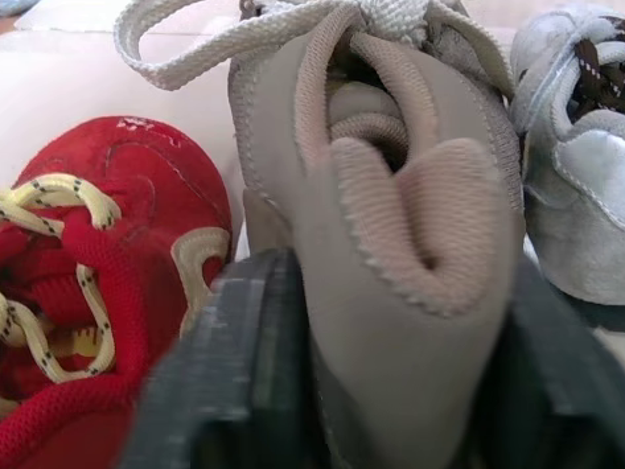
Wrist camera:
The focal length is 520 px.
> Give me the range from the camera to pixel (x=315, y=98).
3.2 inches
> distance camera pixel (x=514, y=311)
2.4 inches
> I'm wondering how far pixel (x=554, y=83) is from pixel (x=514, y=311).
4.9 inches
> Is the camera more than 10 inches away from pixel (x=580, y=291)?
no
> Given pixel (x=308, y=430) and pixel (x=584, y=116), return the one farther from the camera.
pixel (x=584, y=116)
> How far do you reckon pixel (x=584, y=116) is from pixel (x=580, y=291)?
2.0 inches
